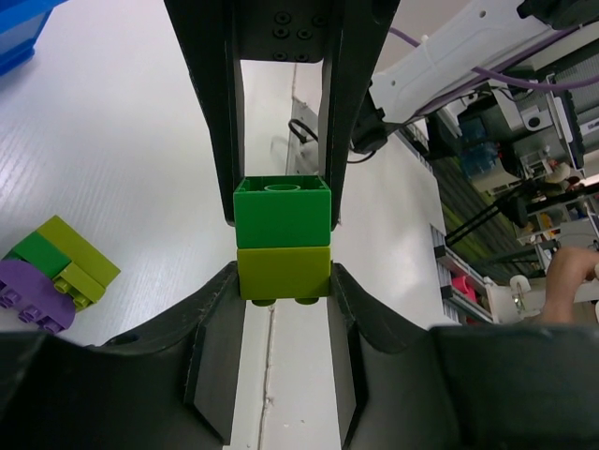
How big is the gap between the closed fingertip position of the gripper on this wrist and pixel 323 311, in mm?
372

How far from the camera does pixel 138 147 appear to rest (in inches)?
14.90

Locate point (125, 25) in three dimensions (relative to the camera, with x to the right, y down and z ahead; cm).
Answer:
(-20.5, -23.1, 42.1)

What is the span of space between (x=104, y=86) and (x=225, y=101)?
1.064 ft

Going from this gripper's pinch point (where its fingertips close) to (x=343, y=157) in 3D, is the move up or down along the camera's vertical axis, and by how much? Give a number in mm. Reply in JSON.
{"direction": "up", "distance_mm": 43}

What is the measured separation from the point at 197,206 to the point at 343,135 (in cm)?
31.1

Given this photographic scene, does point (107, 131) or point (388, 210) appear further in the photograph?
point (388, 210)

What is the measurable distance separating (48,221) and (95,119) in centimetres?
13.3

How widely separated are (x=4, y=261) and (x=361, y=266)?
486mm

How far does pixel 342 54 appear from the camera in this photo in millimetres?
116

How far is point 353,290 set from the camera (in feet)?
0.359

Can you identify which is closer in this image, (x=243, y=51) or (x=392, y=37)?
(x=243, y=51)

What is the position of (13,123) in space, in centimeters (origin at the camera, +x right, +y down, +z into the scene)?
(-23.8, -8.4, 29.8)

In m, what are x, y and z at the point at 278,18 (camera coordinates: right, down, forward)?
(-0.010, -0.082, 0.144)

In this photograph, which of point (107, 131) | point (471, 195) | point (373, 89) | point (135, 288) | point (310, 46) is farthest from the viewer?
point (471, 195)

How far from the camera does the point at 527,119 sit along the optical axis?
32.20 inches

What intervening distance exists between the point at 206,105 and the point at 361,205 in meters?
0.592

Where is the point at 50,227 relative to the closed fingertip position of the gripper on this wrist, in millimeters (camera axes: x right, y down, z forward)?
(-178, -17, 117)

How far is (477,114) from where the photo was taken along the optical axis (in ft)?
8.077

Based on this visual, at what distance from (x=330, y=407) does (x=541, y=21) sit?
0.476 metres

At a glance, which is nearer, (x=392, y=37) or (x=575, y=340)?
(x=575, y=340)

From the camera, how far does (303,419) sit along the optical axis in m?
0.415

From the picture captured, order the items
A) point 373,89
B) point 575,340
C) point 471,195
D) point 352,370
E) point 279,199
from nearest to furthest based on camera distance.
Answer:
point 575,340
point 352,370
point 279,199
point 373,89
point 471,195

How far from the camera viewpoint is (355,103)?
124mm

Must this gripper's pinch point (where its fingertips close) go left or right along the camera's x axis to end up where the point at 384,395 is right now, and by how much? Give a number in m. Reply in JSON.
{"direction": "right", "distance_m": 0.019}

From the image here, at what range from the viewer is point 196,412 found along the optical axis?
77 mm

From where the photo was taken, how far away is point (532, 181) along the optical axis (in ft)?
14.775
